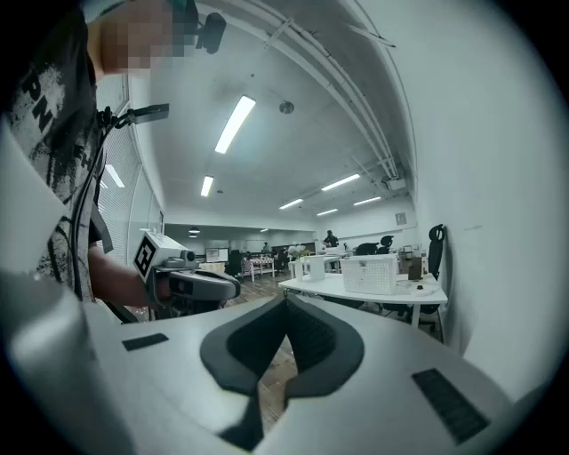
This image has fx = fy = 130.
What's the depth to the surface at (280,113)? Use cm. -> 224.6cm, roughly.
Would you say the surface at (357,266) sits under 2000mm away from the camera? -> yes
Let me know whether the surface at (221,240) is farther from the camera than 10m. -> no
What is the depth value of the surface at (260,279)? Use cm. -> Maybe 476.8cm.
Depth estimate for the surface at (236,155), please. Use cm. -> 344.1cm or so.
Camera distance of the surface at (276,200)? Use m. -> About 6.754m from the camera.
